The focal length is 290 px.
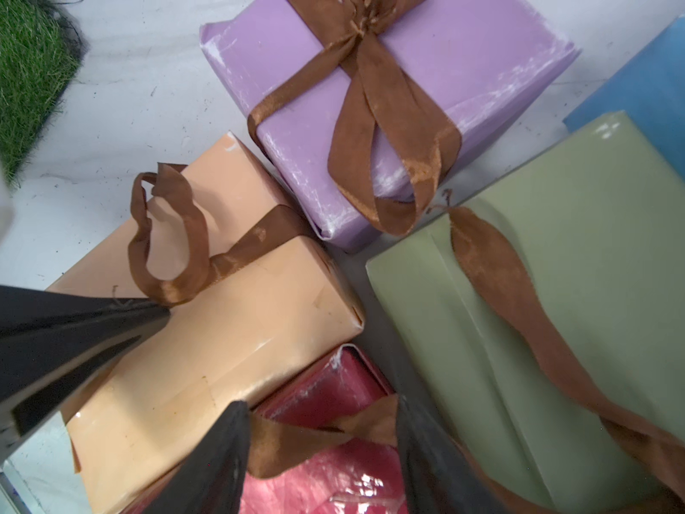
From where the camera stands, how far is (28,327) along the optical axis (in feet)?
0.30

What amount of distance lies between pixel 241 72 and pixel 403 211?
111mm

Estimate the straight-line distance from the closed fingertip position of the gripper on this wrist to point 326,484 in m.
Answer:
0.04

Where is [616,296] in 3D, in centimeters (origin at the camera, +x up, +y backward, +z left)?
(-1.5, -12.5, -10.8)

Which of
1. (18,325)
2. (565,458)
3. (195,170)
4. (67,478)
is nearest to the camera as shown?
(18,325)

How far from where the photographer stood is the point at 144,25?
0.27 meters

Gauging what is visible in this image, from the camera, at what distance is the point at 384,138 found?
130mm

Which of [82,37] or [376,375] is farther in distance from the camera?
[82,37]

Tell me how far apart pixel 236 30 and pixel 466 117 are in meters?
0.13

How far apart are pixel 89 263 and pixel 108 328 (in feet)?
0.26

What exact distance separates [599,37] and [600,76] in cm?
2.7

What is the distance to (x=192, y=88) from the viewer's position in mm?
247

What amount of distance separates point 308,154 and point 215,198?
59 mm

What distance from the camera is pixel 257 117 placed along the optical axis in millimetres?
143

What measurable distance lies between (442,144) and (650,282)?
0.10 meters

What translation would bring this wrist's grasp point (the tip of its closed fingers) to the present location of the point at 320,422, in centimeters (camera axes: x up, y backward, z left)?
(-1.5, -2.4, 0.2)

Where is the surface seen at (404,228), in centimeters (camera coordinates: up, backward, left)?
(1.1, -12.2, -2.5)

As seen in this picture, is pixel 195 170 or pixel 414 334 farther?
pixel 195 170

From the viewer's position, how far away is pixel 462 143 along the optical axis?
0.441 ft

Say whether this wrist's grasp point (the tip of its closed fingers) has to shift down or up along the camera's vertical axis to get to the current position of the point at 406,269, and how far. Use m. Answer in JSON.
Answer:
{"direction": "up", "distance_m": 0.044}

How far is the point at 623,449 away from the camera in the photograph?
0.364ft

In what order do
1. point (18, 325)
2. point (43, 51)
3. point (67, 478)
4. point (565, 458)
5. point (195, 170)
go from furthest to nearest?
point (43, 51)
point (67, 478)
point (195, 170)
point (565, 458)
point (18, 325)

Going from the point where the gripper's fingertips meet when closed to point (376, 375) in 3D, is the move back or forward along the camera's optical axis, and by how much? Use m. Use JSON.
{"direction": "forward", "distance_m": 0.040}

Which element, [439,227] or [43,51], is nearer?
[439,227]

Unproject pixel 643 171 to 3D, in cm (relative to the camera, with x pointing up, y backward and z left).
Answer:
(3.4, -13.1, -12.6)

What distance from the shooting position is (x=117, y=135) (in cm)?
25.1

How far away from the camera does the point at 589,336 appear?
0.12 m
